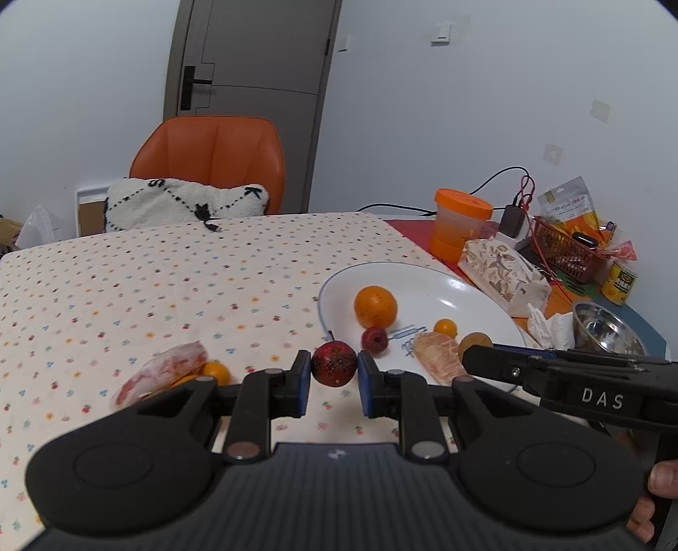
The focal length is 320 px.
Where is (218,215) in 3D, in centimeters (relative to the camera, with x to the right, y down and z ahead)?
(-31.1, -17.7, 77.2)

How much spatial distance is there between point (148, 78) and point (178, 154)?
81.7cm

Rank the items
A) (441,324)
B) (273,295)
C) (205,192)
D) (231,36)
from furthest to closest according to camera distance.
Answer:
(231,36)
(205,192)
(273,295)
(441,324)

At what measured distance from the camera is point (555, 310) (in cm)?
42.3

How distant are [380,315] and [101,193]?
1.632 meters

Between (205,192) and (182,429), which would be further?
(205,192)

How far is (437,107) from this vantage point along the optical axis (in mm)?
978

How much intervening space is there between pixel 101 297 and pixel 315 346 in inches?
9.57

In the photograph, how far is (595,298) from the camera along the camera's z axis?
20.46 inches

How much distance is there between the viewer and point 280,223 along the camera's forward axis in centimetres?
52.5

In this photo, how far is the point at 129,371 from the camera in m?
0.211

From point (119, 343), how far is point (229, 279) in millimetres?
151

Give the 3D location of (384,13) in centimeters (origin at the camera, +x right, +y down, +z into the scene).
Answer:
(22.1, -126.0, 105.8)

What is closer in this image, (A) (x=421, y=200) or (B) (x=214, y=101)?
(A) (x=421, y=200)

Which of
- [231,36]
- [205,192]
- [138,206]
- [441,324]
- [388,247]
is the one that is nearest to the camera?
[441,324]

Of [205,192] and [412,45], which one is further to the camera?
[412,45]

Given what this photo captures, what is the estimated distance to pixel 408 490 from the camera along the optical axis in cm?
4.7

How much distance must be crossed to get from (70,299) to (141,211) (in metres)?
0.522

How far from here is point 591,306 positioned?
359 millimetres

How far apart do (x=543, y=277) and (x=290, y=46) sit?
5.542 ft

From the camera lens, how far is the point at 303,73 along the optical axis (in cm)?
147.2

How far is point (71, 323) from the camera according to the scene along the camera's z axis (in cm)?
23.3

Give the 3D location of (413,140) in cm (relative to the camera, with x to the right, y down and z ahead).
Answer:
(29.9, -55.6, 112.1)
